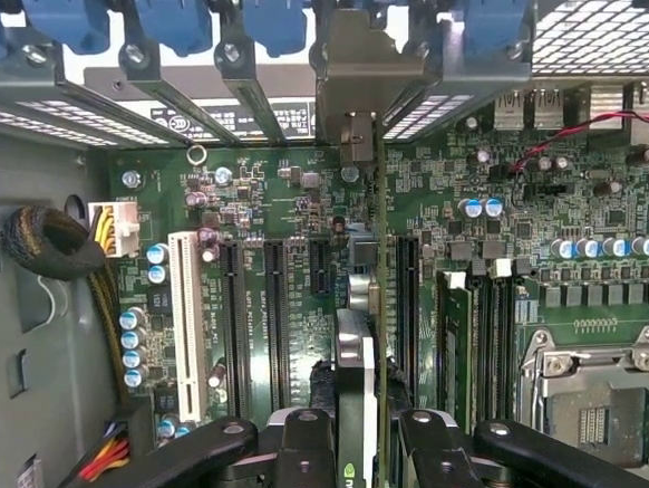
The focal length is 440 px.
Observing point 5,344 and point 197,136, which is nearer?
point 5,344

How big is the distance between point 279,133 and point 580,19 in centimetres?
10.8

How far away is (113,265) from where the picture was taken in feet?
0.67

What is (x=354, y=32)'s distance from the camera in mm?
92

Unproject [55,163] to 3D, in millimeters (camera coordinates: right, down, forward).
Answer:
(-105, -31, 172)

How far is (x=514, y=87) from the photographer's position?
4.01 inches

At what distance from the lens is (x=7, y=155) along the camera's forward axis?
14.6 centimetres

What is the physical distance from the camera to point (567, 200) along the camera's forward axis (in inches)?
8.13

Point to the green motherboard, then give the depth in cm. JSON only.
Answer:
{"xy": [270, 197], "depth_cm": 20.4}

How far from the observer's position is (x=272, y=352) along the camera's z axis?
0.21m

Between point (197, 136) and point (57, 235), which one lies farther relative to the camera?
point (197, 136)

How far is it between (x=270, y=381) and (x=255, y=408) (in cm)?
1.5

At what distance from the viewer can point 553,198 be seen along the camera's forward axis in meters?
0.21

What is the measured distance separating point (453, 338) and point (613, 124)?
11.1 centimetres

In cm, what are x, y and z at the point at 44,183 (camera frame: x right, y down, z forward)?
(-10.5, -2.3, 16.5)

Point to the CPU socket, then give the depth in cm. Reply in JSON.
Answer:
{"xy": [598, 392], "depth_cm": 21.4}

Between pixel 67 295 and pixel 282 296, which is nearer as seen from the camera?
pixel 67 295

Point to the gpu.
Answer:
[357, 347]

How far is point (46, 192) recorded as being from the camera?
0.17 m

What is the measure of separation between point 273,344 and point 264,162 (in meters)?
0.09
